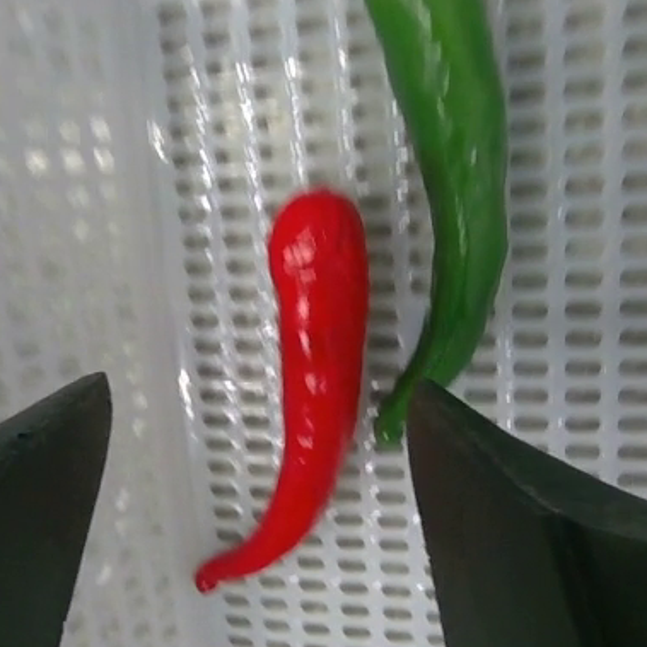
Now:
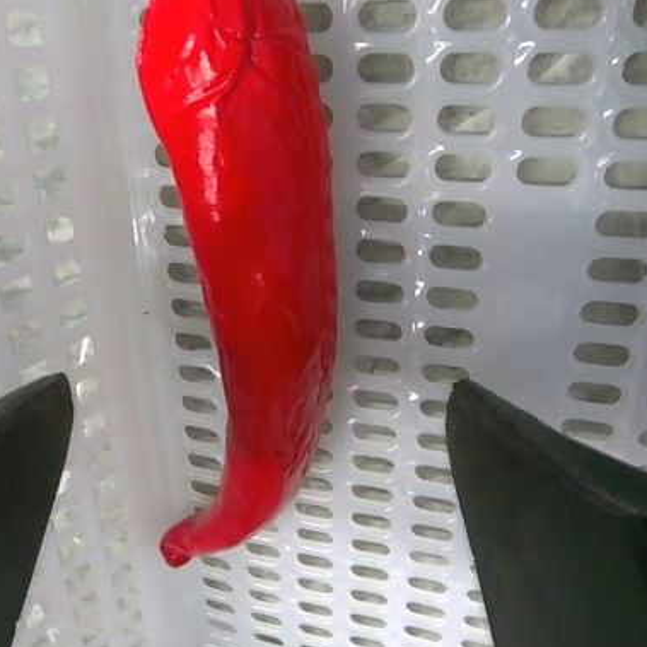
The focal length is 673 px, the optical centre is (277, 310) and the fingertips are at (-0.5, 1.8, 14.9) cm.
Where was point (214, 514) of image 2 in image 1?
[249, 543]
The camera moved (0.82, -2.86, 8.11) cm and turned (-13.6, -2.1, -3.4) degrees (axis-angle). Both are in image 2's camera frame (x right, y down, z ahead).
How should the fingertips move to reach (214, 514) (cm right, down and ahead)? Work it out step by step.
Same point in image 1: (249, 543)
Lens distortion: small
Without the rotation = (249, 543) rotated by (13.6, 2.1, 3.4) degrees = (266, 373)
Shift in y = 373 - 514 = -141 px
Pixels from centre = 373 - 310 = 63 px
Depth = (focal length * move down - pixels from centre * move ahead) / shift = (673 * (-2.86) - 63 * 8.11) / (-141) = (-1924.78 - 510.93) / (-141) = -2435.71 / (-141) = 17.3 cm
Right of the camera = (x - centre x) * depth / focal length = (214 - 277) * 17.3 / 673 = -1.6 cm
Down from the camera = (y - centre y) * depth / focal length = (514 - 310) * 17.3 / 673 = 5.2 cm
Offset = (right, down, depth) - fingertips = (-1.6, 5.2, 17.3) - (-0.5, 1.8, 14.9) = (-1.1, 3.4, 2.4) cm
Between the fingers? no
